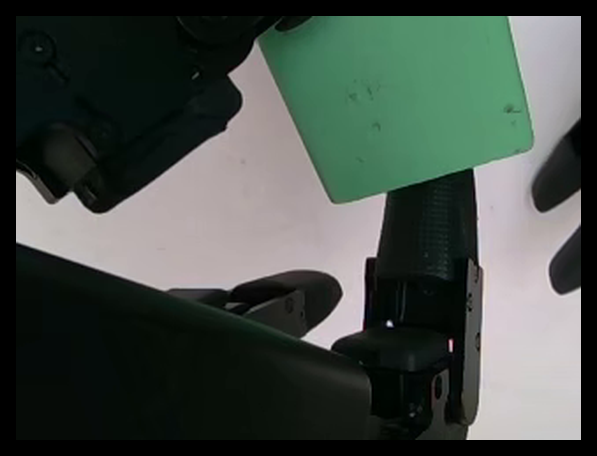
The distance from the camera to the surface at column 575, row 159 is 31.4 cm.
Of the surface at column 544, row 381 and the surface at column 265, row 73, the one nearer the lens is the surface at column 265, row 73.
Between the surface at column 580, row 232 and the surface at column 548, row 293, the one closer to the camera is the surface at column 580, row 232.
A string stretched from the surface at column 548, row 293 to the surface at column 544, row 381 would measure 10.0 cm.
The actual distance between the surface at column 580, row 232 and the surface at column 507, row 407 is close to 26.3 cm.
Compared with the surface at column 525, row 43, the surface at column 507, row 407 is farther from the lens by 21.3 cm.
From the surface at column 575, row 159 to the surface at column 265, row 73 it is 14.9 cm.
